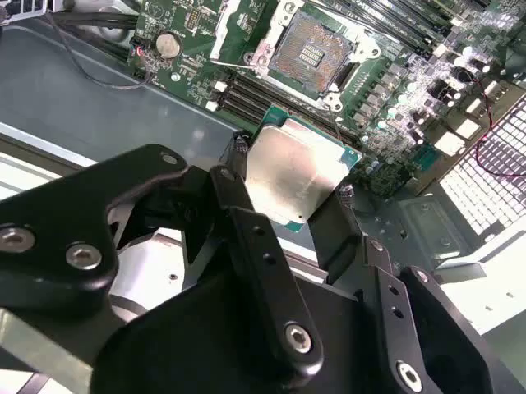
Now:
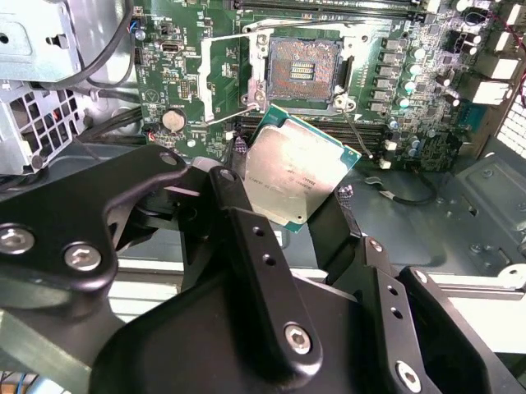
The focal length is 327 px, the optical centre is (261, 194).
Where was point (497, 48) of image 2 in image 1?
[467, 110]
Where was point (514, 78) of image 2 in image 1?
[471, 139]
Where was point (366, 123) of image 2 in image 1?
[343, 128]
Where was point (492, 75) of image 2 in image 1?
[456, 130]
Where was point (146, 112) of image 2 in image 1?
[142, 23]
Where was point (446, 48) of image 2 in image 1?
[431, 93]
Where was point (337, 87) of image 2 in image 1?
[333, 85]
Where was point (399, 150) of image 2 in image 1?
[358, 164]
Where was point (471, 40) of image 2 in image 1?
[452, 94]
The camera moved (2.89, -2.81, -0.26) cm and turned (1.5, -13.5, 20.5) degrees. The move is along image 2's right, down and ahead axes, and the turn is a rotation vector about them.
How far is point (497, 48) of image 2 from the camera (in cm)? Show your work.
In image 1: (467, 110)
Lens distortion: small
With the camera's turn undone = (467, 110) rotated by (-1.5, 13.5, -20.5) degrees = (538, 10)
Shift in x = 538 - 497 = 41 px
Pixels from centre = 538 - 261 = 277 px
Depth = (focal length · move right - pixels from centre · move ahead) / shift = (327 · 2.89 - 277 · (-0.26)) / 41 = (945.03 - (-72.02)) / 41 = 1017.05 / 41 = 24.8 cm
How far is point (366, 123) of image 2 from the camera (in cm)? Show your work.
In image 1: (343, 128)
Lens distortion: small
With the camera's turn undone = (343, 128) rotated by (-1.5, 13.5, -20.5) degrees = (399, 91)
Shift in x = 399 - 366 = 33 px
Pixels from centre = 399 - 261 = 138 px
Depth = (focal length · move right - pixels from centre · move ahead) / shift = (327 · 2.89 - 138 · (-0.26)) / 33 = (945.03 - (-35.88)) / 33 = 980.91 / 33 = 29.7 cm
